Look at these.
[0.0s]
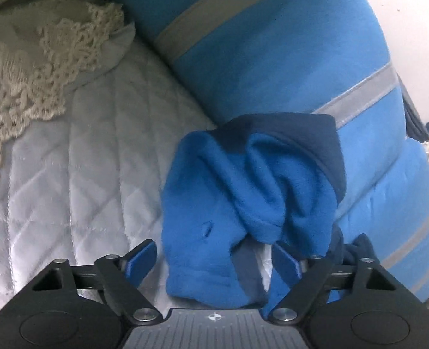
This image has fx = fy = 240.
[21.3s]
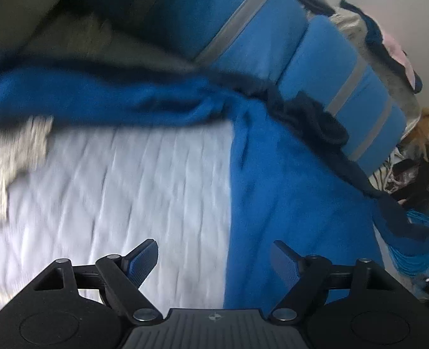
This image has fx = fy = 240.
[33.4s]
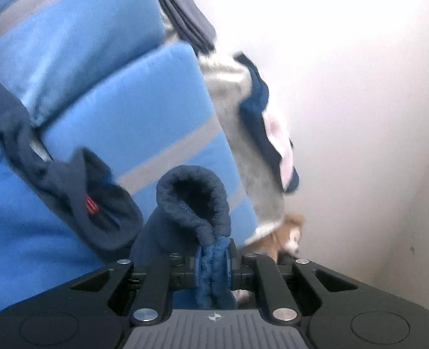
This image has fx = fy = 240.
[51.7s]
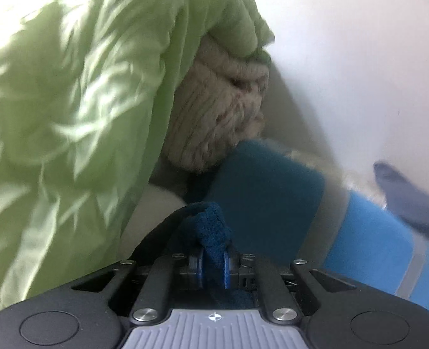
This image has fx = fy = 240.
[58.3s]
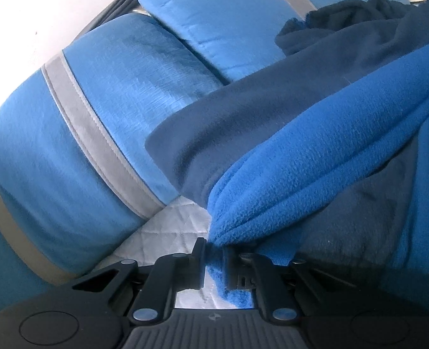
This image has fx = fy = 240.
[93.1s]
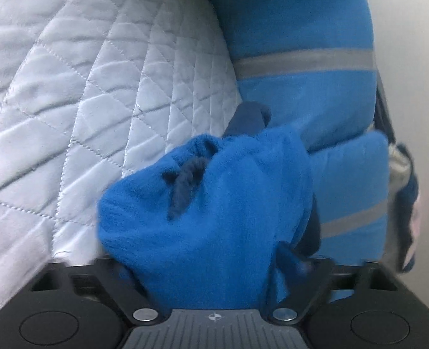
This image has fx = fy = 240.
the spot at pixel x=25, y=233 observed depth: 6.8 cm
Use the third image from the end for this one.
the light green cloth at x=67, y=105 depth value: 9.3 cm
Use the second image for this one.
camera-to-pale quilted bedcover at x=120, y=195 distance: 21.5 cm
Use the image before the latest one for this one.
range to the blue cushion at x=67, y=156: 26.8 cm
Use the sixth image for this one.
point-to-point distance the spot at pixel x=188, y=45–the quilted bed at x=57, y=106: 19.3 cm
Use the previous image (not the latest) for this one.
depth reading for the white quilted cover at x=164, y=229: 29.1 cm
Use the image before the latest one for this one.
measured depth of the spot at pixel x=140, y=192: 30.6 cm
